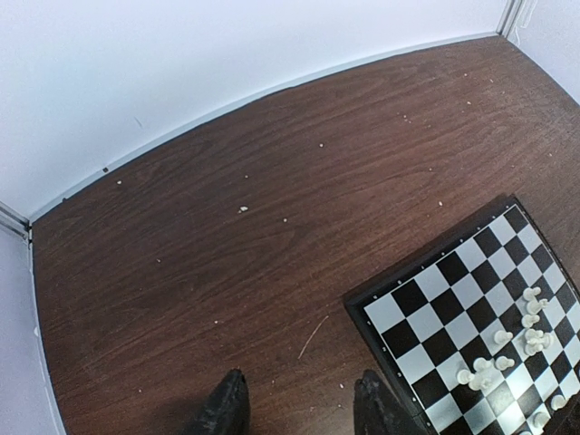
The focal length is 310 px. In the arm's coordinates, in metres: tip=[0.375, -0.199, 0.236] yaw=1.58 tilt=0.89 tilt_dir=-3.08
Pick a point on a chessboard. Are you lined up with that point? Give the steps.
Chessboard: pixel (430, 317)
Going straight down, the gripper lands at: (316, 374)
Offset right in the picture ~ 0.121 m
Offset up in the picture ~ 0.052 m
Picture right, in the arm's axes = (cos(yaw), sin(yaw)) = (cos(1.58), sin(1.58)) = (-0.009, 1.000)
Picture up, in the arm's axes = (-sin(yaw), cos(yaw)) = (-1.000, -0.009)
Move = offset right * picture right + offset up * picture up = 0.121 * (-0.009, 1.000) + 0.052 * (-1.000, -0.009) = (-0.053, 0.121) m
Goal = tip + move = (0.375, -0.199) + (-0.053, 0.121) = (0.322, -0.078) m
Length of the move = sqrt((-0.053)**2 + 0.121**2) = 0.132 m
Lined up (within 0.02 m)? 0.132 >= 0.02, so no
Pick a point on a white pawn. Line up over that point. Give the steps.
White pawn: pixel (504, 362)
Going straight down, the gripper lands at: (316, 374)
Offset right in the picture ~ 0.208 m
Offset up in the picture ~ -0.010 m (as if seen from straight overhead; perspective puts the point's pixel above the landing spot)
Picture right, in the arm's axes = (cos(yaw), sin(yaw)) = (cos(1.58), sin(1.58)) = (-0.009, 1.000)
Picture up, in the arm's axes = (-sin(yaw), cos(yaw)) = (-1.000, -0.009)
Move = offset right * picture right + offset up * picture up = 0.208 * (-0.009, 1.000) + (-0.010) * (-1.000, -0.009) = (0.008, 0.208) m
Goal = tip + move = (0.375, -0.199) + (0.008, 0.208) = (0.383, 0.009) m
Length of the move = sqrt(0.008**2 + 0.208**2) = 0.208 m
Lined up already (within 0.02 m)? 0.208 >= 0.02, so no
